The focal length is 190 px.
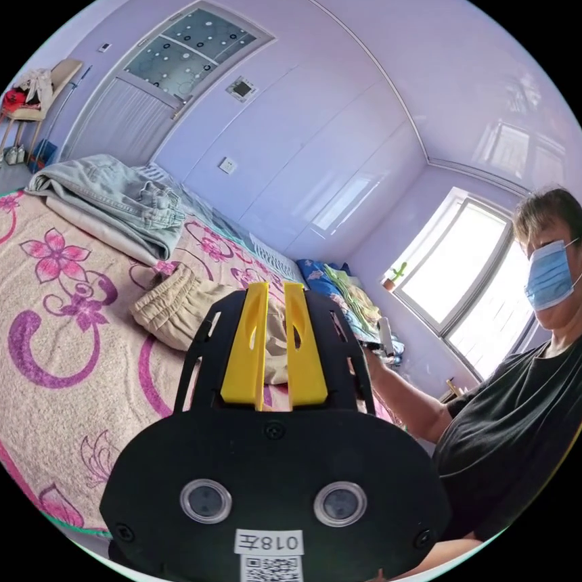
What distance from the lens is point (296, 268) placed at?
1914mm

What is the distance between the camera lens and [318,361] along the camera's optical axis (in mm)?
76

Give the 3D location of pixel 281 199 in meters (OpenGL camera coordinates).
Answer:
(-0.078, 0.849, -1.645)

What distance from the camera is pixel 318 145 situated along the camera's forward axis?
4.720 ft

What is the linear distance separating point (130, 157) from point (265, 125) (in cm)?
114.7

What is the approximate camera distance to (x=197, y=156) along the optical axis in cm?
117.1

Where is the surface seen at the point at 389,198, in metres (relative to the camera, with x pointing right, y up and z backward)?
(1.252, 1.139, -2.051)

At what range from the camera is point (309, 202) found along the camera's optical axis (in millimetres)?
1757

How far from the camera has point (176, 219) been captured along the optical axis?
0.411m

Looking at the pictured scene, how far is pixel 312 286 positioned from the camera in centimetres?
164.0

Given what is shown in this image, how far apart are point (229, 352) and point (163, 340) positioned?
0.254 meters

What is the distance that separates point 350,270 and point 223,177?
171.1 centimetres

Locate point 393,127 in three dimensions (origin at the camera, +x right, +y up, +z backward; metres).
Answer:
(1.201, 1.822, -1.486)

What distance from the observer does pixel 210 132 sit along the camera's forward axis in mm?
1090

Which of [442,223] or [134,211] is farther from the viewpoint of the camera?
[442,223]

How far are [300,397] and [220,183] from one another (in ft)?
5.606

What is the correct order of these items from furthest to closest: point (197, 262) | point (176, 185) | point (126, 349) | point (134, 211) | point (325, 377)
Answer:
1. point (176, 185)
2. point (197, 262)
3. point (134, 211)
4. point (126, 349)
5. point (325, 377)

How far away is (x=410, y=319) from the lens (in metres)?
1.616

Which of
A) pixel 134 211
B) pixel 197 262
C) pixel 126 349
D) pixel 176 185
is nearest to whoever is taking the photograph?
pixel 126 349

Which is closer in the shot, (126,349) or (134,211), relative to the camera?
(126,349)

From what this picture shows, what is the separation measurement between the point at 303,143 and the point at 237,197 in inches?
30.42

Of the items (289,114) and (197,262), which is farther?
(289,114)

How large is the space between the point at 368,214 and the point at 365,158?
0.665 meters
